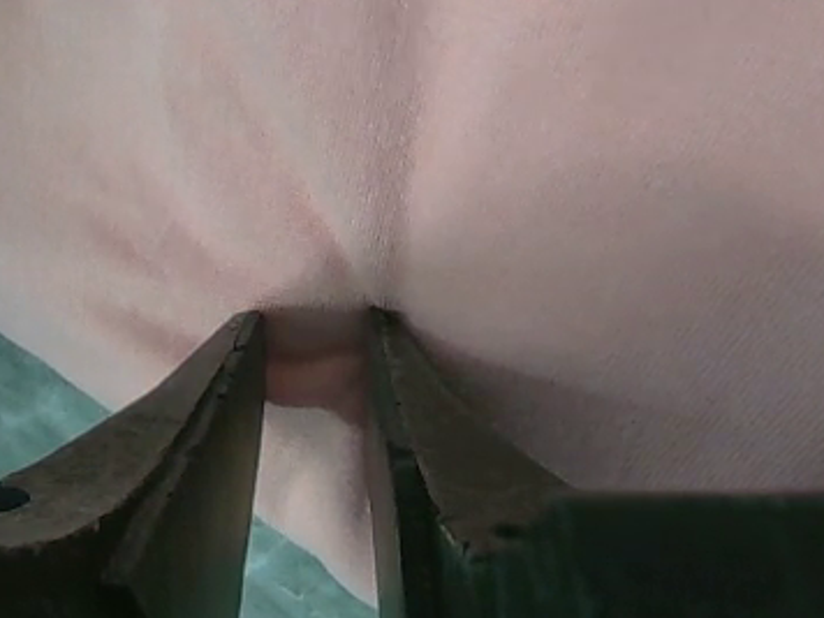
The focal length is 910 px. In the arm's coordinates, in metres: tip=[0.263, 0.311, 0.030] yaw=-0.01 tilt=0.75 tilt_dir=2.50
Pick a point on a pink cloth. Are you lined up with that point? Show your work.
Pink cloth: at (600, 26)
Where the gripper would land if it went straight down: (327, 327)
Error right in the image ≈ 0.038 m
Error up in the image ≈ 0.055 m
Image right, in the arm's axes = (cos(yaw), sin(yaw)) = (cos(-0.01), sin(-0.01)) = (1.000, -0.010)
Image up, in the arm's axes = (-sin(yaw), cos(yaw)) = (0.010, 1.000)
Move = error right × image right + error up × image up = 0.038 × (1.000, -0.010) + 0.055 × (0.010, 1.000) = (0.039, 0.055) m
New position = tip + move = (0.263, 0.311) + (0.039, 0.055) = (0.302, 0.366) m
Distance to move = √(0.039² + 0.055²) = 0.067 m
Lined up (within 0.02 m)? 0.067 ≥ 0.02, so no
